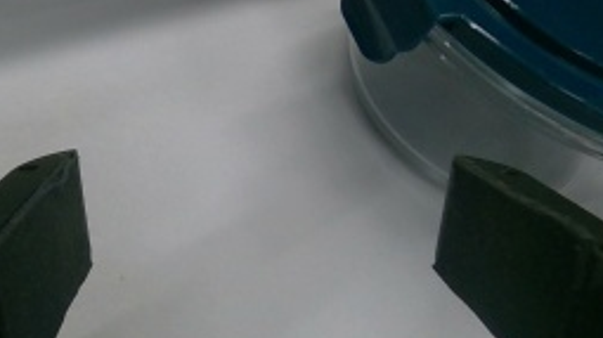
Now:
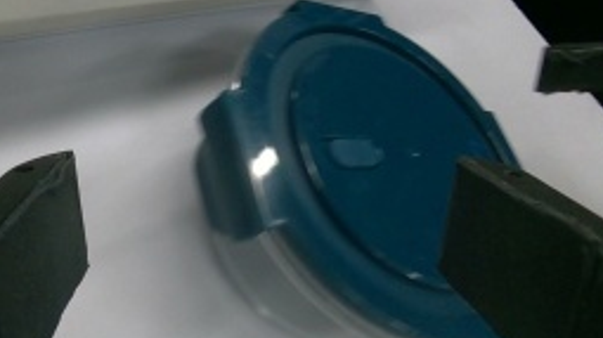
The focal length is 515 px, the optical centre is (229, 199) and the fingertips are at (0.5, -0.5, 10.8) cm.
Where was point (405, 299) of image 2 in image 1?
out of view
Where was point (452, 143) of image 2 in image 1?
out of view
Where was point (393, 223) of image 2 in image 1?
[592, 24]
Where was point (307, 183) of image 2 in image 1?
out of view
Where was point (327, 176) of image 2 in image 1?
out of view
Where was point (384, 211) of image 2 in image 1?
[577, 12]
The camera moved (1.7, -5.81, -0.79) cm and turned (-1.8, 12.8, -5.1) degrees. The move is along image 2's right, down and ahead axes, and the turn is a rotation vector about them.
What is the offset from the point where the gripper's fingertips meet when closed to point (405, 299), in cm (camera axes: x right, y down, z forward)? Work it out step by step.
Match in image 1: out of view, so can't triangulate
Estimated depth ≈ 16.3 cm
Right of the camera = (x - centre x) · depth / focal length = (405 - 229) · 16.3 / 515 = 5.6 cm
Down from the camera = (y - centre y) · depth / focal length = (299 - 199) · 16.3 / 515 = 3.2 cm
From the fingertips = (right, down, depth) - fingertips = (5.6, 3.2, 16.3) - (0.5, -0.5, 10.8) = (5.1, 3.7, 5.5) cm
Between the fingers? no
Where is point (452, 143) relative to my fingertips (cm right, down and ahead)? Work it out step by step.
Match in image 1: out of view, so can't triangulate
Estimated depth ≈ 21.4 cm
Right of the camera = (x - centre x) · depth / focal length = (452 - 229) · 21.4 / 515 = 9.3 cm
Down from the camera = (y - centre y) · depth / focal length = (143 - 199) · 21.4 / 515 = -2.3 cm
From the fingertips = (right, down, depth) - fingertips = (9.3, -2.3, 21.4) - (0.5, -0.5, 10.8) = (8.8, -1.8, 10.6) cm
Between the fingers? no
